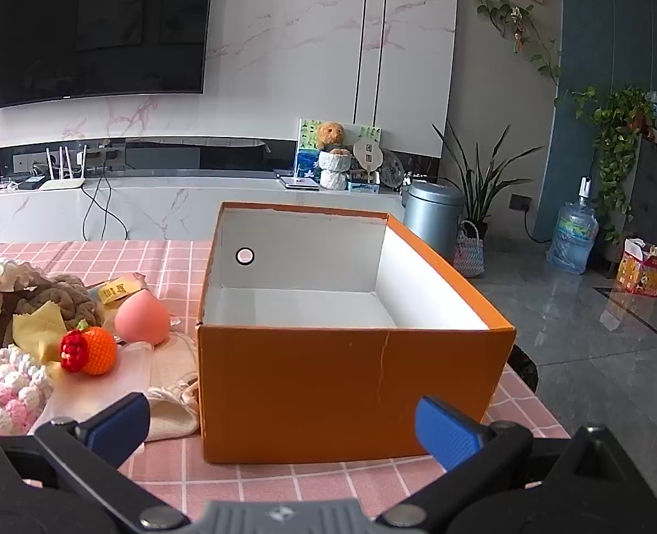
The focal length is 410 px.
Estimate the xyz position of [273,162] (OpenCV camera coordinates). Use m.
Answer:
(-0.240, -0.474, 1.813)

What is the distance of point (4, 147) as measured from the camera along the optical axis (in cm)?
143.4

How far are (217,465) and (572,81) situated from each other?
2.605 m

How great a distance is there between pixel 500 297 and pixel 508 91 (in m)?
1.120

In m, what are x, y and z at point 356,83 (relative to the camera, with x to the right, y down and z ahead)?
(0.144, -0.835, 1.758)

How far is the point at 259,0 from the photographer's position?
1.511 metres

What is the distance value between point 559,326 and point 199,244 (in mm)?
1449

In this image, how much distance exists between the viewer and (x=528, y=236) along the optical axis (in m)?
2.313

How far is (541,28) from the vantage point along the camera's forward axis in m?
1.820

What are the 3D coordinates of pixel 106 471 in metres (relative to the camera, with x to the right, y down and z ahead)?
(-0.043, 0.040, 0.066)

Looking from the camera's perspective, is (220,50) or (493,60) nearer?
(220,50)

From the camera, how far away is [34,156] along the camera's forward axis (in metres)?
1.490

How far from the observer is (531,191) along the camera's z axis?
2205mm

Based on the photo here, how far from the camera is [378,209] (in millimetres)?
1750

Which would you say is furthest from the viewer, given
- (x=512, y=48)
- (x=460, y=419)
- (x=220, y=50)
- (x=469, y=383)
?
(x=512, y=48)

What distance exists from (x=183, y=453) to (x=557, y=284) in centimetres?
213.4

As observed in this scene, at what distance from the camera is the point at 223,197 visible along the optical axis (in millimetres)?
1570

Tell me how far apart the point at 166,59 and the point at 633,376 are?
2.178 metres

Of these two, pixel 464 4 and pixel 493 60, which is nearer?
pixel 464 4

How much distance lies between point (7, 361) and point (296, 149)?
167.6 cm

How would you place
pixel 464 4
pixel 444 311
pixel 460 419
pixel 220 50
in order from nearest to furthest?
pixel 460 419 → pixel 444 311 → pixel 220 50 → pixel 464 4

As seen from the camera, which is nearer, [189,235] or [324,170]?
[189,235]

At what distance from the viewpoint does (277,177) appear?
70.44 inches
